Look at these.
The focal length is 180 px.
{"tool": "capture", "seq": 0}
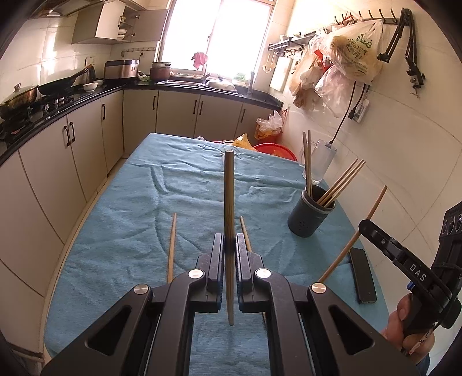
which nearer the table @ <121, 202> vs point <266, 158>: The table @ <121, 202>.
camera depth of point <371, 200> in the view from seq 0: 50.3 cm.
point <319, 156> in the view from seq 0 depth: 56.1 cm.
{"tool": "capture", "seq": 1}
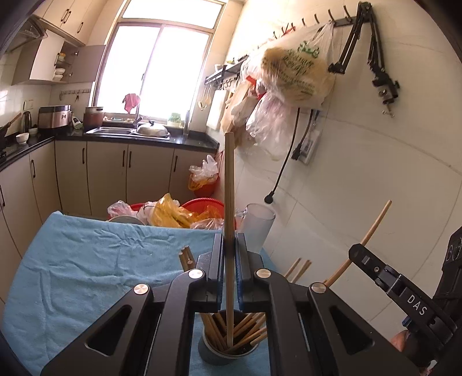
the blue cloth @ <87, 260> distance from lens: 29.3 cm.
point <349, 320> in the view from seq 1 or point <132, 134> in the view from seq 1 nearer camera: Point <349, 320> in the view from seq 1.
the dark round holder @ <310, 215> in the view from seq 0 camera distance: 34.7 cm.
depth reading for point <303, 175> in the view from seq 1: 56.1 cm.
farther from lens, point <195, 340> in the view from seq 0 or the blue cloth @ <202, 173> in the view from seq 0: The blue cloth @ <202, 173> in the view from seq 0.
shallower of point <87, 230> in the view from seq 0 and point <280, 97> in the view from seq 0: Point <87, 230> in the view from seq 0.
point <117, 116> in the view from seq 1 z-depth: 148.9 cm.
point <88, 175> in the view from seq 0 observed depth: 100.1 cm.
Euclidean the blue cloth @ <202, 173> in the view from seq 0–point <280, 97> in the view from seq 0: 137.1 cm.
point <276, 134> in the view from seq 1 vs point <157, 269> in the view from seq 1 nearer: Point <157, 269> in the view from seq 1.
